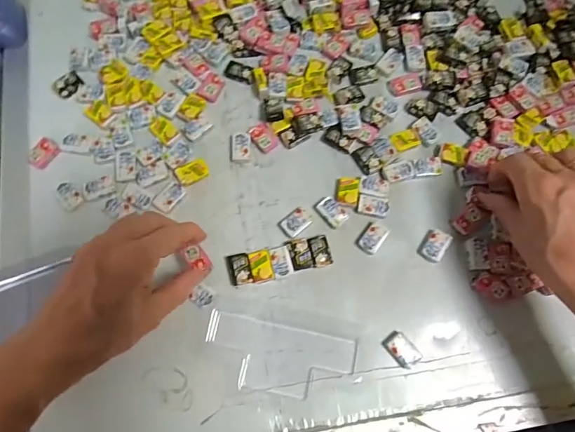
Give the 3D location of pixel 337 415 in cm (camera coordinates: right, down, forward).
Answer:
(3.8, 15.3, 31.3)

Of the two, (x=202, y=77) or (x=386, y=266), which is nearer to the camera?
(x=386, y=266)

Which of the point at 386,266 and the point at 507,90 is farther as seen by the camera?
the point at 507,90

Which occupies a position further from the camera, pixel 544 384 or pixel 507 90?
pixel 507 90

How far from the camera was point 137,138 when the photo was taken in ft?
1.201

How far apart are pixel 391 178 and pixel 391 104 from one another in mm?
75

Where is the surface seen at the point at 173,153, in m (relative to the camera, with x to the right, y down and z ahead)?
(-0.101, -0.056, 0.362)

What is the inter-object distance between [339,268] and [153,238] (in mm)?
150

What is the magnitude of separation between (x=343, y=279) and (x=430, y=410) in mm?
119

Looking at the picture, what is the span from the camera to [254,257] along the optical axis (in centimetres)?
33.8

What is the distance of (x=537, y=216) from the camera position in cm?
27.7

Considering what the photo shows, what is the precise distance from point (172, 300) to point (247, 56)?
0.809 feet

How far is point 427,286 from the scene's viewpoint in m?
0.342

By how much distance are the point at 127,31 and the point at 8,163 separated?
0.164 m

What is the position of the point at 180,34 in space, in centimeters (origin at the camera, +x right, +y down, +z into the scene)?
(-10.3, -17.4, 39.2)

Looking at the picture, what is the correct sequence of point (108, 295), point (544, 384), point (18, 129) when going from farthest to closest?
point (18, 129) > point (544, 384) > point (108, 295)

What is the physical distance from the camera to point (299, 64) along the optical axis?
0.393 meters

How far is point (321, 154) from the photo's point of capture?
37.6 centimetres

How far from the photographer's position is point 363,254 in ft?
1.124

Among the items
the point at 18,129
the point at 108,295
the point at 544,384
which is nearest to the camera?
the point at 108,295

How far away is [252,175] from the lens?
0.368 metres

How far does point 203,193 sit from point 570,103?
35.8 centimetres

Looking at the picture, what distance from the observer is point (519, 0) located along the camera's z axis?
0.432 m
